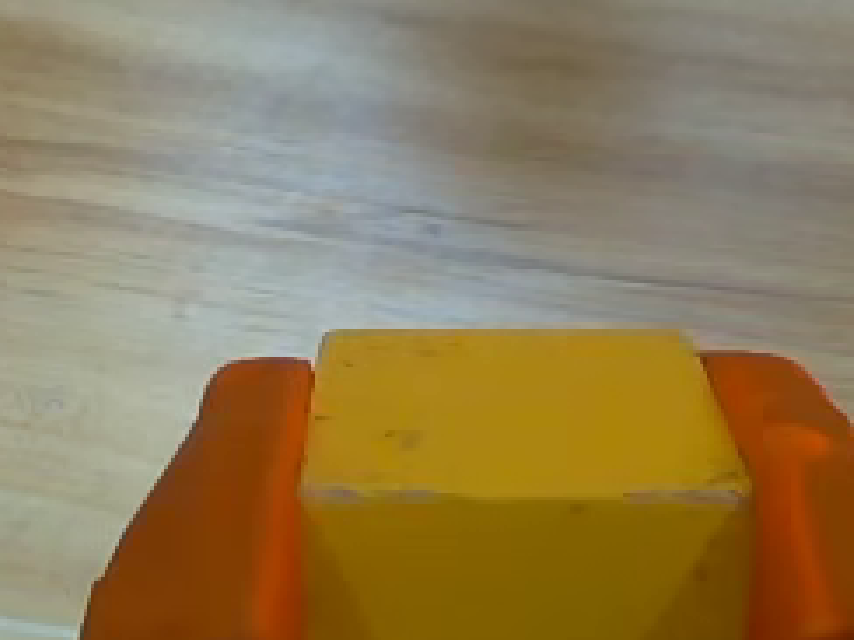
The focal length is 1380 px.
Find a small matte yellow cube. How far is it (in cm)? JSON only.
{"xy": [530, 494], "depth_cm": 11.7}
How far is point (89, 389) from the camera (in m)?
0.274
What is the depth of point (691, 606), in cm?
12.1
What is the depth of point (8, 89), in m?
0.255
